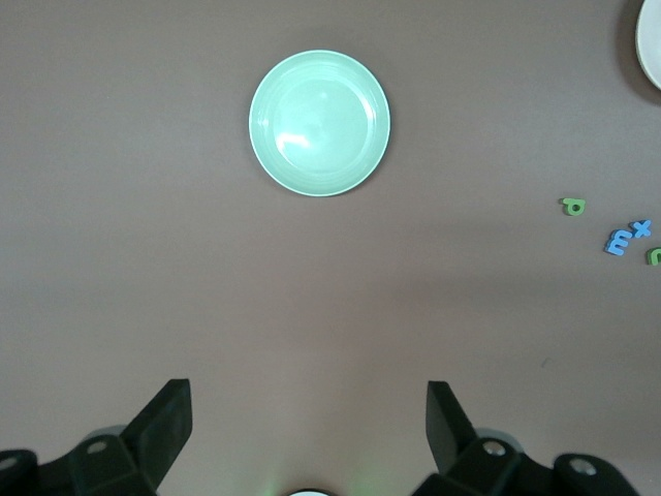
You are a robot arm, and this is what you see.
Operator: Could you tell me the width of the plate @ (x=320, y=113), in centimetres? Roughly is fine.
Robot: around 20 cm
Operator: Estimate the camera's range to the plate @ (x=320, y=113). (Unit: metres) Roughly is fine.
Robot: around 0.58 m
